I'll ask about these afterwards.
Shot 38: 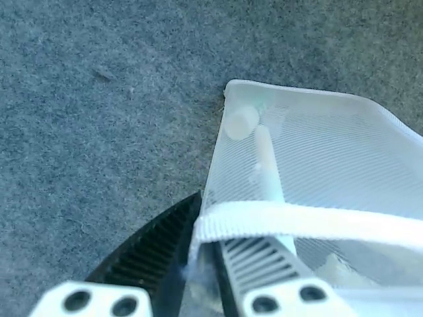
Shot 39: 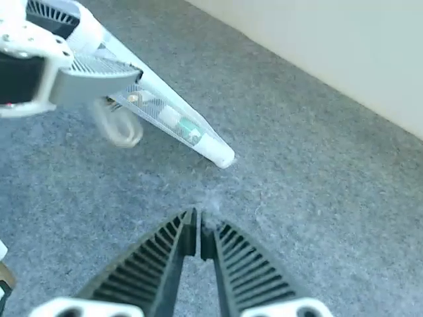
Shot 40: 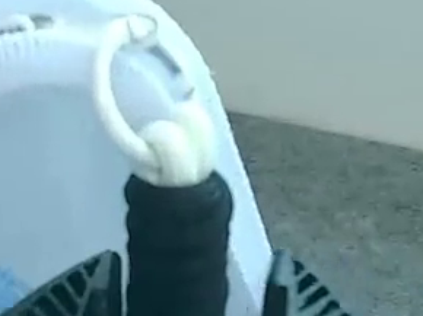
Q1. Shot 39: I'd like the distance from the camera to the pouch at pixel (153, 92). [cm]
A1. Somewhere near 24.2 cm.

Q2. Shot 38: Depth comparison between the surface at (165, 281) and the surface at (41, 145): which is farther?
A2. It would be the surface at (41, 145).

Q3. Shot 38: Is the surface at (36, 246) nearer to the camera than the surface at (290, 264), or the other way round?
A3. Pretty sure it's the surface at (290, 264).

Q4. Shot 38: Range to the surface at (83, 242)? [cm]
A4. Roughly 26.9 cm.

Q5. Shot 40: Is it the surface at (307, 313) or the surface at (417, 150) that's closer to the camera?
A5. The surface at (307, 313), it seems.

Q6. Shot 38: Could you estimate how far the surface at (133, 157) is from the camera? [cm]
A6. I'd estimate 27.3 cm.

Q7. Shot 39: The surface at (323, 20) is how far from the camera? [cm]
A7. It's 47.3 cm away.

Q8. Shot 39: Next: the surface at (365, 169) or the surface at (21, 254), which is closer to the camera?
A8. It looks like the surface at (21, 254) is nearer.

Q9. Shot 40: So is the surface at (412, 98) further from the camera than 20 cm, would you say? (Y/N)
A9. Y.

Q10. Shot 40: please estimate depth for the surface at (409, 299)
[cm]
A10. The surface at (409, 299) sits about 35.0 cm away.

